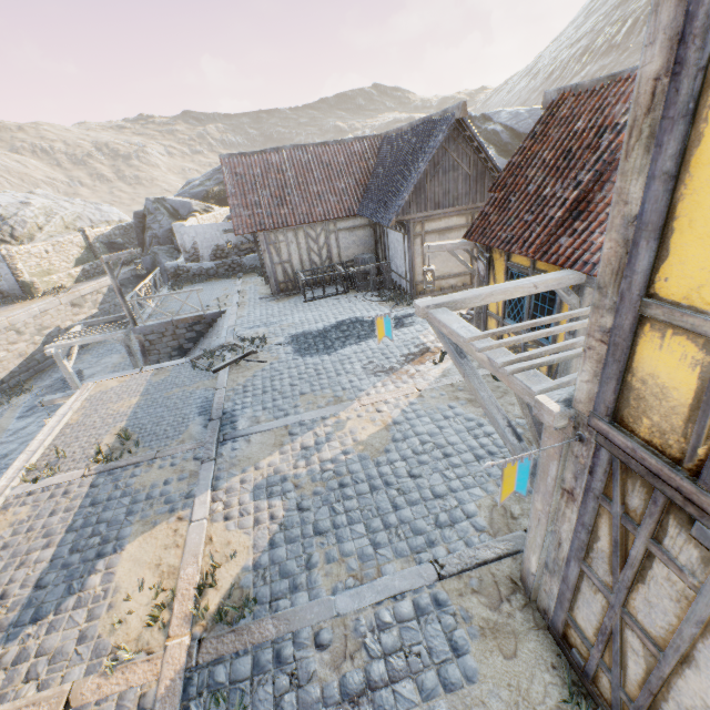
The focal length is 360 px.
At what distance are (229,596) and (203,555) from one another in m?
0.90

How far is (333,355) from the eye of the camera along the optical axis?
10.6m

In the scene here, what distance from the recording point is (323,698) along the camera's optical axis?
149 inches

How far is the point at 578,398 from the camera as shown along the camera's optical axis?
2836 millimetres

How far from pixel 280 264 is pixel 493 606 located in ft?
48.1

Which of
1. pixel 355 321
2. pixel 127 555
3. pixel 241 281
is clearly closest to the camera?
pixel 127 555

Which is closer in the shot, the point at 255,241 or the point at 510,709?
the point at 510,709

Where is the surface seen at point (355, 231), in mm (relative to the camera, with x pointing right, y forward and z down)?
(25, 16234, -5657)

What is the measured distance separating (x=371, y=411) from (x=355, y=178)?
12.6 m

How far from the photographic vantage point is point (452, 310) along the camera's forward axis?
549cm

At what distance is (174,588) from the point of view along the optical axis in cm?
497

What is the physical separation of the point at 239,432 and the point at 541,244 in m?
7.30

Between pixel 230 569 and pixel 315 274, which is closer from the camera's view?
pixel 230 569

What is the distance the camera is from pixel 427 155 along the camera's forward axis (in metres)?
11.4

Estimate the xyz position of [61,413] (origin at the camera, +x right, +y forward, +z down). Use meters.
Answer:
(-7.96, 9.62, 1.58)

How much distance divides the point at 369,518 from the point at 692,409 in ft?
15.1

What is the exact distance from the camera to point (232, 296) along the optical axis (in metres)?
17.4

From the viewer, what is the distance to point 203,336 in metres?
16.2

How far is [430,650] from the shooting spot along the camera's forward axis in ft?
13.2

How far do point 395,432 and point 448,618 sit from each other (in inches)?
136

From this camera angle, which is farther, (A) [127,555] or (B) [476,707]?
(A) [127,555]

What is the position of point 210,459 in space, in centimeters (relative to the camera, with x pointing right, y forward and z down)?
(-294, 721, 213)

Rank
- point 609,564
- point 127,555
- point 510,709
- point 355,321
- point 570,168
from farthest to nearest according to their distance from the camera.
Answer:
point 355,321, point 570,168, point 127,555, point 510,709, point 609,564
